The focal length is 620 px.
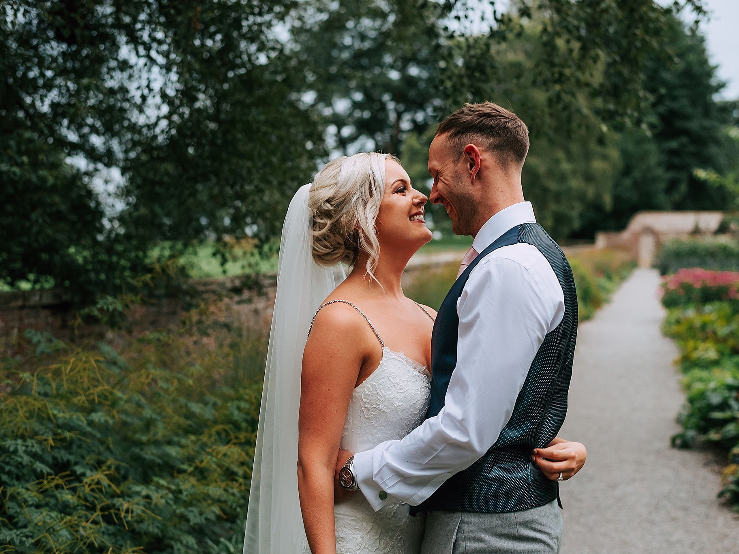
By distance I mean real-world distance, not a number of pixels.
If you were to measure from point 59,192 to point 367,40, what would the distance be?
29364 mm

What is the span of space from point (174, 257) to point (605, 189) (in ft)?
114

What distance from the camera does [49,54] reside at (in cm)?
505

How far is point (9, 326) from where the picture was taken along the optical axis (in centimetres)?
521

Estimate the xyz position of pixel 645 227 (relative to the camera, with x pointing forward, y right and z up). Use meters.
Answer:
(47.74, 21.38, 3.85)

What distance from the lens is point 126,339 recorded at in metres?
5.16

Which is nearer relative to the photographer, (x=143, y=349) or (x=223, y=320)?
(x=143, y=349)

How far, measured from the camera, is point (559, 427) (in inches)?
67.4

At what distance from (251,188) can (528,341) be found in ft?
14.5

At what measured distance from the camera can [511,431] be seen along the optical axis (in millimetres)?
1660

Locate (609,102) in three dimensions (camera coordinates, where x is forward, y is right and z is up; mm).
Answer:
(5370, 2088, 1513)

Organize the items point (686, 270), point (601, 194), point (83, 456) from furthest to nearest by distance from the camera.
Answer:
point (601, 194), point (686, 270), point (83, 456)

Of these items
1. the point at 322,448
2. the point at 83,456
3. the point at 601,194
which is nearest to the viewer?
the point at 322,448

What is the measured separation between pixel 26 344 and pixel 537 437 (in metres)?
4.49

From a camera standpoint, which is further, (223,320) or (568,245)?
(568,245)

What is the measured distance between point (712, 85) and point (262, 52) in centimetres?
6003

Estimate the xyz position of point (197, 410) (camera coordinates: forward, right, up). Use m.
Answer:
(3.73, -1.02, -0.79)

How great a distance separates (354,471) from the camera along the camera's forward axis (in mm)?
1811

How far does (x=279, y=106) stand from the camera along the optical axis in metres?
6.01

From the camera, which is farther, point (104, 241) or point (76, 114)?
point (104, 241)

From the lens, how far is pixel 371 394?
192 centimetres

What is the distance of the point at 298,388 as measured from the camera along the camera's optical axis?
221 centimetres

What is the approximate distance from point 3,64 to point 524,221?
3645 millimetres
